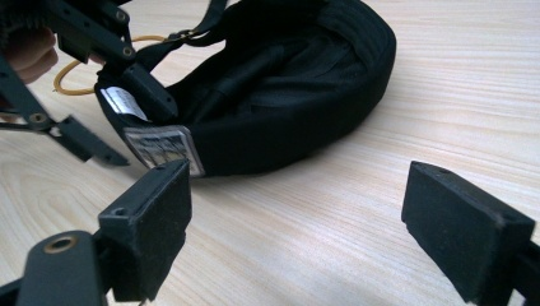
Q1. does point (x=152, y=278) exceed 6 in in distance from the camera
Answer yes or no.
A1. No

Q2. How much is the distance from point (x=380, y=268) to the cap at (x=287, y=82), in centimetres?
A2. Roughly 16.1 cm.

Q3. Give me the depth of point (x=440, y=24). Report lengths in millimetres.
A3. It's 295 mm away.

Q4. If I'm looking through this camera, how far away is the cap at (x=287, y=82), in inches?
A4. I'd estimate 9.4 in.

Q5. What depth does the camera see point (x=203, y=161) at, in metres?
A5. 0.161 m from the camera.

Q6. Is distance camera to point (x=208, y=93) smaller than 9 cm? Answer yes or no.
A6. No

